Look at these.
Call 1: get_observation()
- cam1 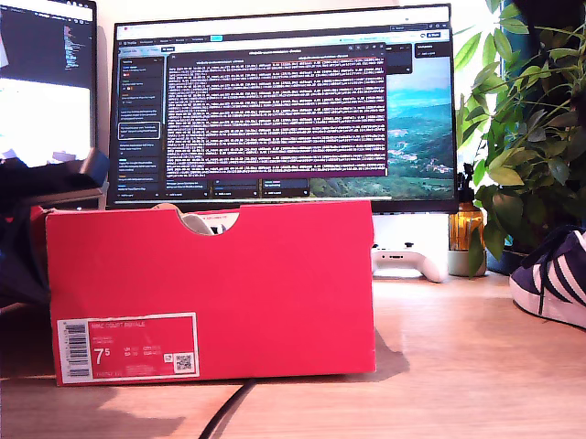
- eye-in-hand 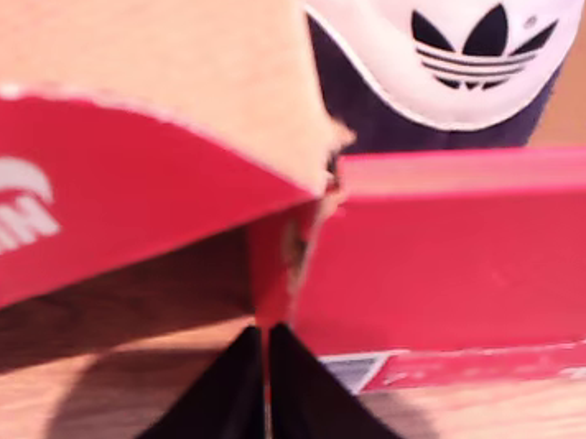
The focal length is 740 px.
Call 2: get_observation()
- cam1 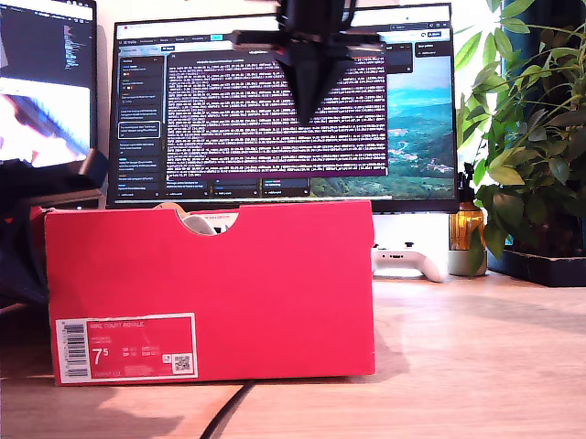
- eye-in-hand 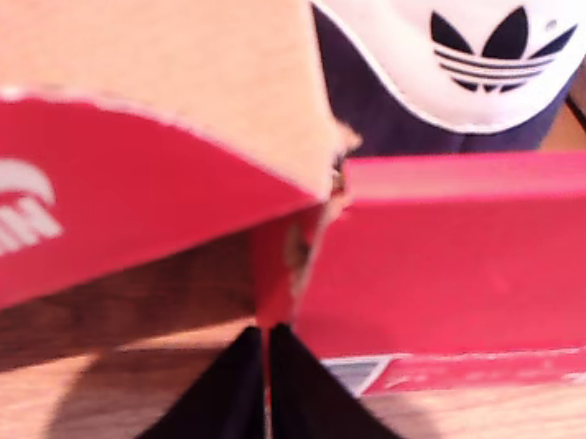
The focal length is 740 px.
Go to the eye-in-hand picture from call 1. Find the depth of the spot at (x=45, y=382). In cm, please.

18.4 centimeters

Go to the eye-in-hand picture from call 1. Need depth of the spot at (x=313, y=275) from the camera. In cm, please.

10.9 centimeters

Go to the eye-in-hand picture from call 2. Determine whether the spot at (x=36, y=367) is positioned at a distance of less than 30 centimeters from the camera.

yes

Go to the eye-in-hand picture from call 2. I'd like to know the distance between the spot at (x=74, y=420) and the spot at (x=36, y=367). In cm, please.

1.6 centimeters

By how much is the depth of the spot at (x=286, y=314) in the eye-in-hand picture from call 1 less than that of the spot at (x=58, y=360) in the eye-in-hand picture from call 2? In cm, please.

6.1 centimeters

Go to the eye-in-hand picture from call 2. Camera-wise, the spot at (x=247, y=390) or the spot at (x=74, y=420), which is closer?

the spot at (x=247, y=390)

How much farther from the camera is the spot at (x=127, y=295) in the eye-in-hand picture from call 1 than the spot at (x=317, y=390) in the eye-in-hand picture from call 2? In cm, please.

9.2 centimeters

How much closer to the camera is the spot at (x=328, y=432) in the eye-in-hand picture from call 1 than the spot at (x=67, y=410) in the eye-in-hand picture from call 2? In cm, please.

8.9 centimeters

